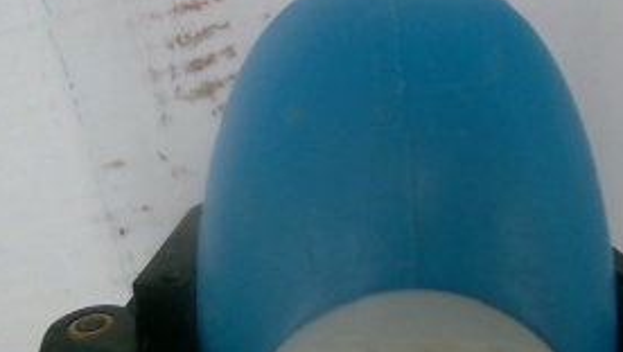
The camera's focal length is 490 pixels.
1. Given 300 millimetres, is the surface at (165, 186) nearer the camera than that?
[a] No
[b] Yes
b
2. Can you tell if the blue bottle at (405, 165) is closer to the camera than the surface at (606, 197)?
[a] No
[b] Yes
b
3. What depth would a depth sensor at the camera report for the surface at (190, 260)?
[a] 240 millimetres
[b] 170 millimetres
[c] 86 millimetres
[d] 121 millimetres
c
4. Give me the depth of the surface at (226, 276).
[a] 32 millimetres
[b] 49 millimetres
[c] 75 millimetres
c
